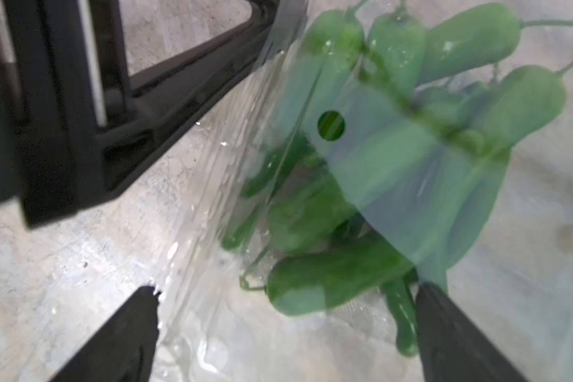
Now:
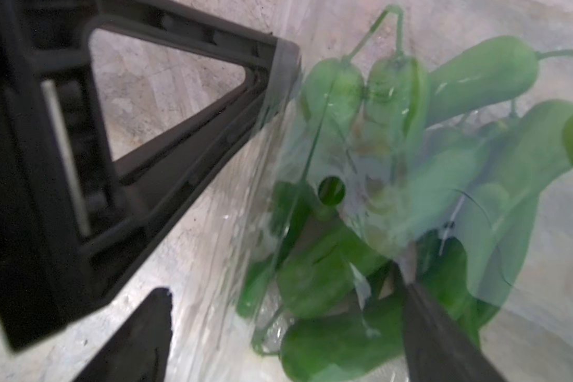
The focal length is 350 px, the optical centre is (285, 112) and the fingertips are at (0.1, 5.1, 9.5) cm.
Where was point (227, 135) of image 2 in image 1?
[233, 62]
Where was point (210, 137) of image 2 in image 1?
[216, 63]
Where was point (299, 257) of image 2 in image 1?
[288, 196]
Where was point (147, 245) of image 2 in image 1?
[155, 150]
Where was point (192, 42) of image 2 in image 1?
out of view
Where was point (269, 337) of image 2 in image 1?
[256, 271]
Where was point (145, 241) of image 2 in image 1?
[153, 146]
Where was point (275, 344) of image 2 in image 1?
[262, 279]
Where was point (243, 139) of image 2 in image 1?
[246, 69]
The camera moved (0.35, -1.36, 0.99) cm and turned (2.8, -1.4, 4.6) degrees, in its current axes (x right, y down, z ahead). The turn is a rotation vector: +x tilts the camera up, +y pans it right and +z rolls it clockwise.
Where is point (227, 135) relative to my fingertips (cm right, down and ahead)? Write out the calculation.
Same point in image 1: (233, 62)
Lens distortion: small, but non-square pixels can throw off triangulation
Depth ≈ 9.9 cm
Right of the camera = (x − centre x) × depth / focal length = (227 − 285) × 9.9 / 350 = -1.6 cm
Down from the camera = (y − centre y) × depth / focal length = (135 − 112) × 9.9 / 350 = 0.7 cm
From the fingertips = (right, down, depth) − fingertips = (-1.6, 0.7, 9.9) − (0.1, 5.1, 9.5) = (-1.7, -4.4, 0.4) cm
Between the fingers? no
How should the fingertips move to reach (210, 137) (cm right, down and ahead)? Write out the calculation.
Same point in image 1: (216, 63)
Lens distortion: small, but non-square pixels can throw off triangulation
Depth ≈ 9.6 cm
Right of the camera = (x − centre x) × depth / focal length = (210 − 285) × 9.6 / 350 = -2.1 cm
Down from the camera = (y − centre y) × depth / focal length = (137 − 112) × 9.6 / 350 = 0.7 cm
From the fingertips = (right, down, depth) − fingertips = (-2.1, 0.7, 9.6) − (0.1, 5.1, 9.5) = (-2.2, -4.4, 0.1) cm
Between the fingers? no
